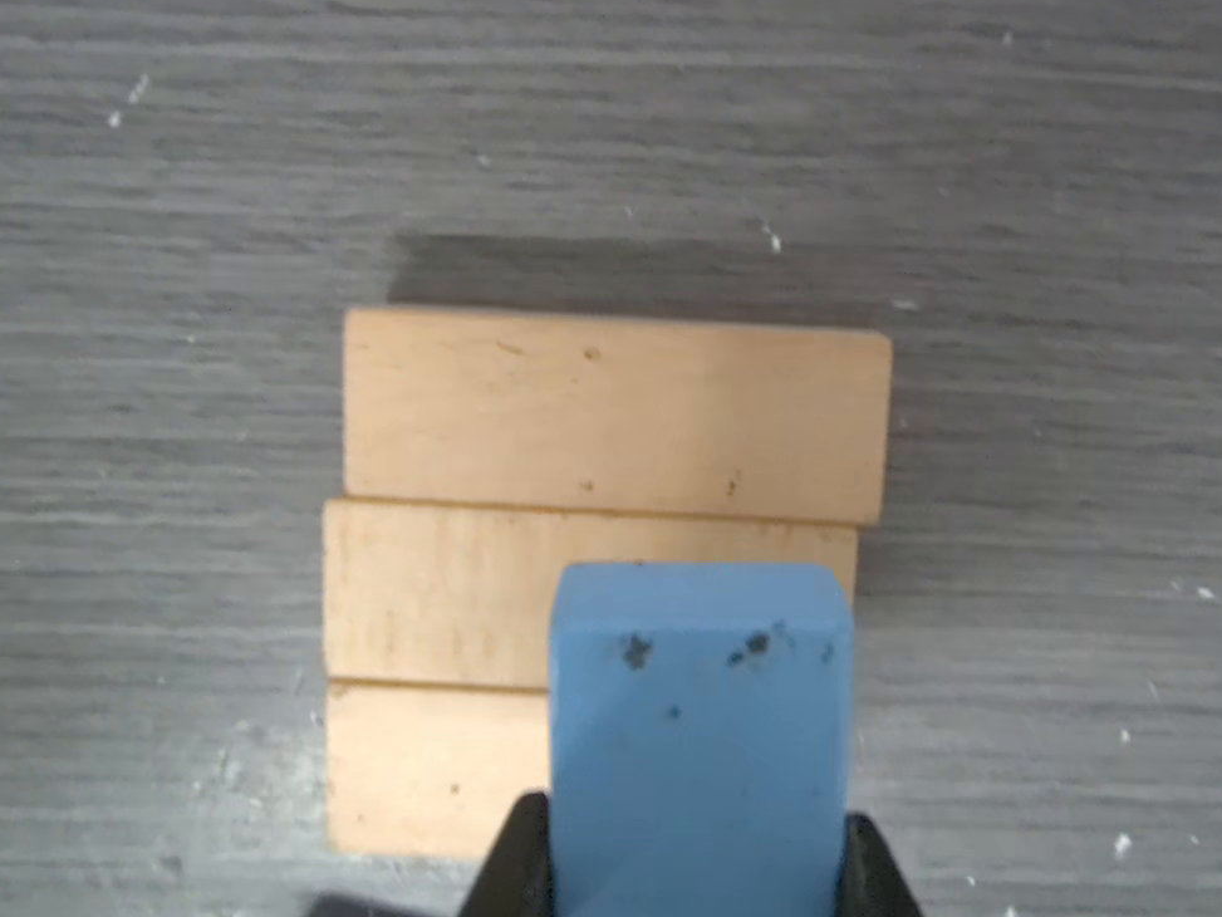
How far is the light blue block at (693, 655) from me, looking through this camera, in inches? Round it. approx. 3 in
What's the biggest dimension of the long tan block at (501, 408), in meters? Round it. approx. 0.07 m
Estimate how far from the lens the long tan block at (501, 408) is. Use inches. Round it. approx. 5 in
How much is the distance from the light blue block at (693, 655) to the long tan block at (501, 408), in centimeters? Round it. approx. 5 cm
